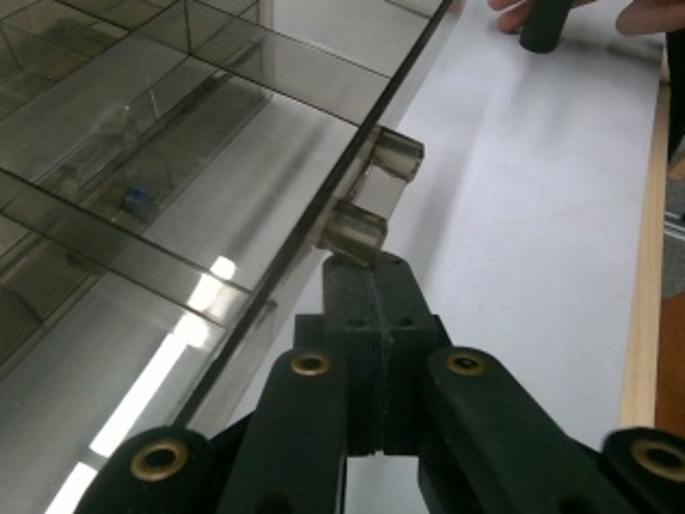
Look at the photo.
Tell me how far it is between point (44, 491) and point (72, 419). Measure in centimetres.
2.0 cm.
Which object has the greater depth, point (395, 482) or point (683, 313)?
Point (683, 313).
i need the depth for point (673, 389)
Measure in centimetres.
27.0 cm.
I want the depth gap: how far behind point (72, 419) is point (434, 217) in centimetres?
7.1 cm.
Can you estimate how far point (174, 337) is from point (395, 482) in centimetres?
8.6 cm.
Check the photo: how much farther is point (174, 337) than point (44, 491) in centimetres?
3.3 cm.
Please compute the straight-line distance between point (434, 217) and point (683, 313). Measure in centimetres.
19.8 cm.
